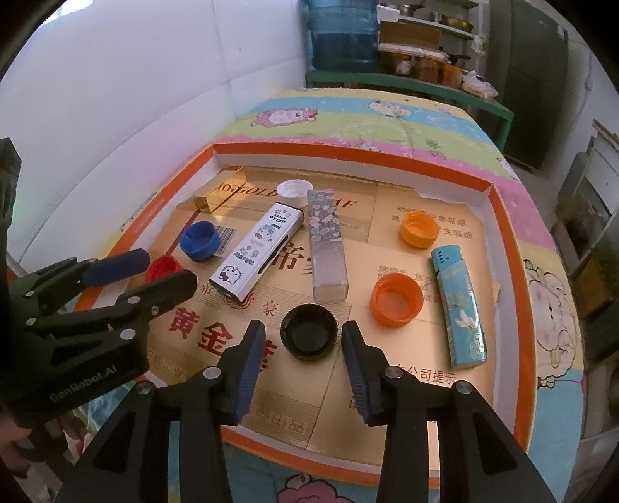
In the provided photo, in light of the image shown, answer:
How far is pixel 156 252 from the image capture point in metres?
0.17

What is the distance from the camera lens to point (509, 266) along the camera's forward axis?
0.404 ft

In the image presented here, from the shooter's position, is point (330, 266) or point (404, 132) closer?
point (330, 266)

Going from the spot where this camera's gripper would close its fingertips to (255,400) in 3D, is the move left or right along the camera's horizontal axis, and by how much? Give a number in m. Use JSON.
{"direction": "left", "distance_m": 0.028}

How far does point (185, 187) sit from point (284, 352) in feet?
0.63

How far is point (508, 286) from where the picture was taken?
120 mm

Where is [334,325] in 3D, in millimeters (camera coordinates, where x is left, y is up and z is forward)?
(-15, -32, 121)

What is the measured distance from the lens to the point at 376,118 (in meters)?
0.33

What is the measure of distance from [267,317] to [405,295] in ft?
0.27

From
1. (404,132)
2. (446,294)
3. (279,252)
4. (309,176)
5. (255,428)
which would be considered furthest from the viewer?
(404,132)

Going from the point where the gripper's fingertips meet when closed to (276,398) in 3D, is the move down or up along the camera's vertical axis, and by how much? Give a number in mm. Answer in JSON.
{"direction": "down", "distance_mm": 34}

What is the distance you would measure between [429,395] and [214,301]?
5.23 inches

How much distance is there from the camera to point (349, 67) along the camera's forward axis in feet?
2.07

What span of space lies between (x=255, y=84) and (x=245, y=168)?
35.8 centimetres

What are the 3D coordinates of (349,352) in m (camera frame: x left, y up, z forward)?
(-0.020, -0.039, 0.099)

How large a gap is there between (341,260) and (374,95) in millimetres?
517

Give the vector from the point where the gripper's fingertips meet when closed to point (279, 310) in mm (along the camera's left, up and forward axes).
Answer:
(16, 9, 11)

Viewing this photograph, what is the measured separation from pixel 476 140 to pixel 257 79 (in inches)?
18.97

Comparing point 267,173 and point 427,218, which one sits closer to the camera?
point 427,218

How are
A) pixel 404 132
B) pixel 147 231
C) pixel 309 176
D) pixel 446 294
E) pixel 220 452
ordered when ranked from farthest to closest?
pixel 404 132
pixel 309 176
pixel 147 231
pixel 446 294
pixel 220 452

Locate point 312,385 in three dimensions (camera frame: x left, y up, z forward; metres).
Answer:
(-0.004, -0.064, 0.115)

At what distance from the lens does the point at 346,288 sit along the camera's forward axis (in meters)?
0.13

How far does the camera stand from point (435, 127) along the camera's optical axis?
316 millimetres

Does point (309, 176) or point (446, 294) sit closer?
point (446, 294)

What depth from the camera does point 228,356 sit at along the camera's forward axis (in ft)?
0.28

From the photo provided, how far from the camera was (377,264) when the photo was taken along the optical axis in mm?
151

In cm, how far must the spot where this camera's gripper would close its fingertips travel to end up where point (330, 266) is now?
3.8
